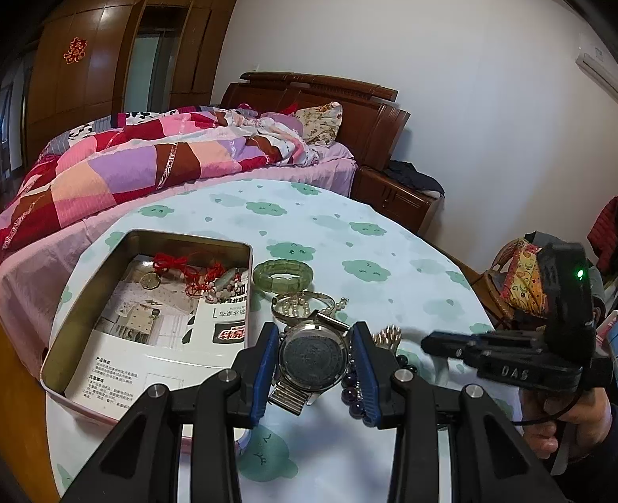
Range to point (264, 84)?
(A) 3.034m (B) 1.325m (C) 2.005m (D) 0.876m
(C) 2.005m
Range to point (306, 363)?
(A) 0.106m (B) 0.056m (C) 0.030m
(A) 0.106m
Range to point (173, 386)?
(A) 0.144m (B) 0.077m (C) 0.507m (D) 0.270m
(A) 0.144m
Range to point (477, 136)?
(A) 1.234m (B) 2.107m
(A) 1.234m
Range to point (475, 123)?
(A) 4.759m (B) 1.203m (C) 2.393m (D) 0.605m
(B) 1.203m
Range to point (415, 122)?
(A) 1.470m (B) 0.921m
(A) 1.470m
